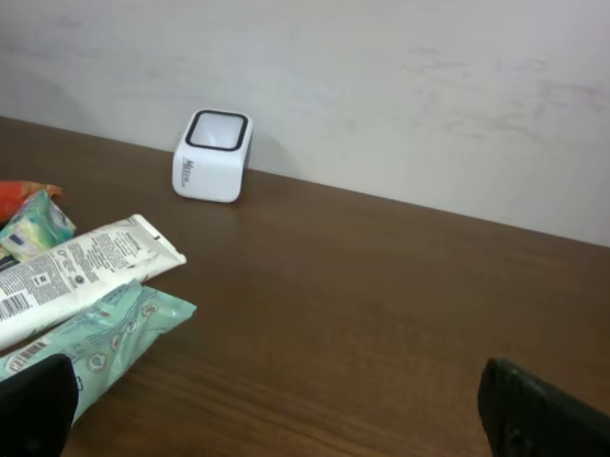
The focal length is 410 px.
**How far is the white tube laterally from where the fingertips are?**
Left by 178 millimetres

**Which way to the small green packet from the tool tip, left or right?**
Left

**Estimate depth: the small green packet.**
371 millimetres

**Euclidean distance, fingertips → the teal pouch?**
231 millimetres

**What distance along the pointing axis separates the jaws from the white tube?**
185 millimetres

